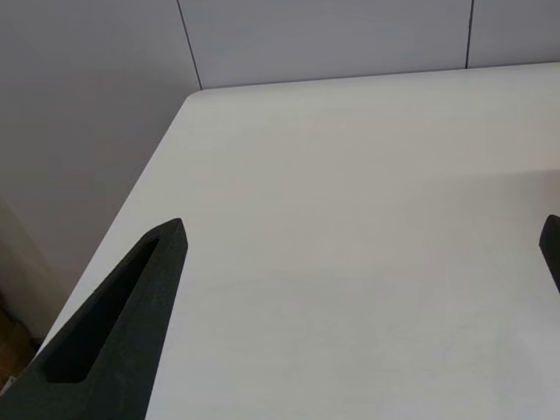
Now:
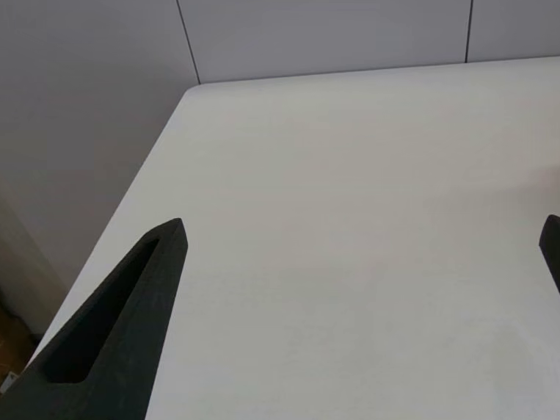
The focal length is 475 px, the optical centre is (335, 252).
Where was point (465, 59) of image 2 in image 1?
[466, 65]
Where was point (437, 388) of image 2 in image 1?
[436, 390]
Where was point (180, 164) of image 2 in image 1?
[181, 169]
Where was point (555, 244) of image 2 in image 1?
on the gripper
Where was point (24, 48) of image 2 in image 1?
[27, 54]
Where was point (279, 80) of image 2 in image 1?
[279, 86]
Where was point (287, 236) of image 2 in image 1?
[287, 240]
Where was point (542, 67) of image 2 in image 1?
[540, 72]
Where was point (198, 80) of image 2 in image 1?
[200, 85]
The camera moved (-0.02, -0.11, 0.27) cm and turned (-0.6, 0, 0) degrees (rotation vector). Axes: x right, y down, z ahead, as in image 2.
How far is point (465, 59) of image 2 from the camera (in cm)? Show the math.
Match in image 1: (466, 65)
Lens distortion: small
With the camera's turn undone = (466, 65) rotated by (0.6, 0, 0) degrees = (467, 59)
Disparity in x = 467 - 465 = 2 px, too small to triangulate
Depth by eye ≈ 69.7 cm
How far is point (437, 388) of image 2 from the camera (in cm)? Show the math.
Match in image 1: (436, 390)
Lens distortion: small
With the camera's turn undone = (436, 390) rotated by (0.6, 0, 0) degrees = (436, 385)
Disparity in y = 385 - 388 = -3 px, too small to triangulate
Depth by eye ≈ 30.7 cm
